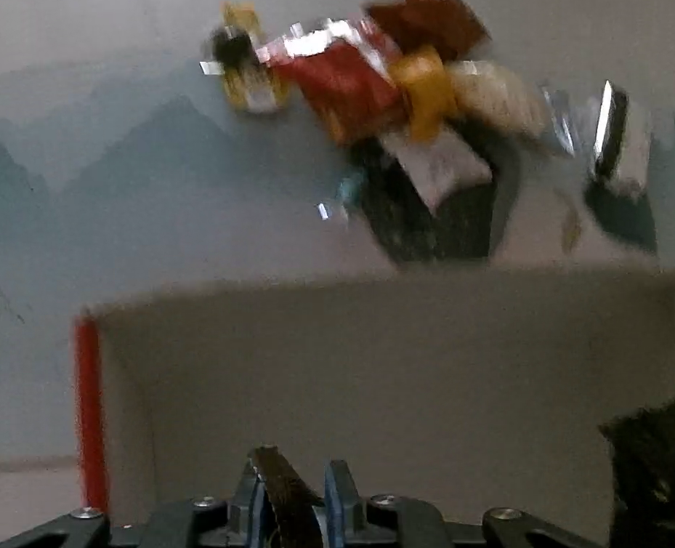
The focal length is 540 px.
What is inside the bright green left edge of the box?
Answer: The box's left edge is red, not green.
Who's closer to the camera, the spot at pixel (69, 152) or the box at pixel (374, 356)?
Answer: the box
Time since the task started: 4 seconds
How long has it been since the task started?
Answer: It has been 4 seconds since the task started.
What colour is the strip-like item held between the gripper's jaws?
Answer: Dark brown
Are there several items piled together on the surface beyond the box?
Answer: Yes, there are.
